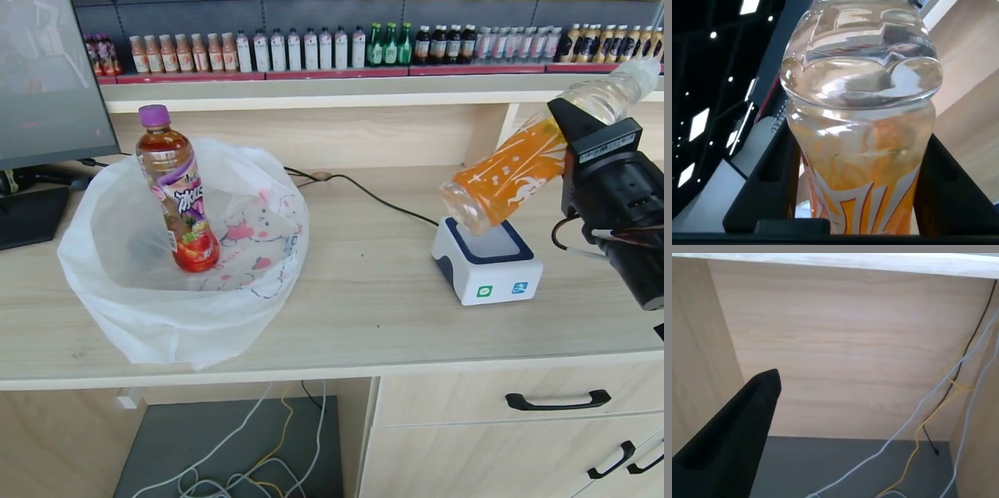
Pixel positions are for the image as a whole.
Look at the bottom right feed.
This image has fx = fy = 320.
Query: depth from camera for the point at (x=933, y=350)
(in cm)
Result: 90.9 cm.
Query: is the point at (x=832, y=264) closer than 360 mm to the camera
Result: Yes.
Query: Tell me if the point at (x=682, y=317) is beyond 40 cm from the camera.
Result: Yes.
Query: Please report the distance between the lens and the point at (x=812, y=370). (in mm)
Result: 1009 mm.
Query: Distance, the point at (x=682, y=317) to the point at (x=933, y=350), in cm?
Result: 63.2 cm.
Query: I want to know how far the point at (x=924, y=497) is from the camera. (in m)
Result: 1.053 m.
